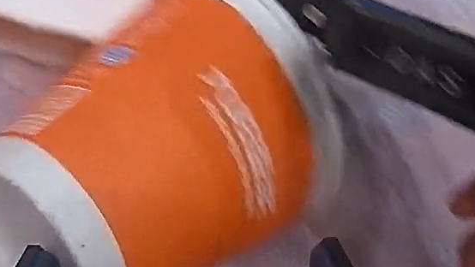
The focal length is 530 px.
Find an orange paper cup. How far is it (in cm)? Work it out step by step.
Pixel: (189, 137)
Edges: (75, 66), (235, 253)
Size in pixels = √((235 - 75)² + (253 - 66)²) = 246 px
True size ≈ 6.8 cm
Depth = focal length × true size / size in pixels = 530 × 6.8 / 246 = 14.7 cm
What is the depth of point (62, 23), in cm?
18.2
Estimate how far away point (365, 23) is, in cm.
15.2
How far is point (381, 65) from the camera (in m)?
0.153
